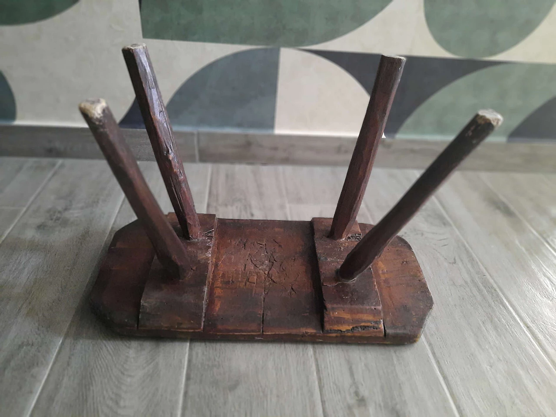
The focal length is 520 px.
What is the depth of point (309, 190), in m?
1.135
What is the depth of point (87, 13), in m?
0.999
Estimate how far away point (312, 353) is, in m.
0.771
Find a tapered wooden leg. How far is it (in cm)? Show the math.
Pixel: (162, 137)
Edges: (132, 45), (193, 237)
Size in pixels = sqrt((193 - 132)^2 + (237 - 45)^2) = 201 px
Real size ≈ 29.3 cm
Depth = focal length * real size / size in pixels = 520 * 29.3 / 201 = 75.8 cm
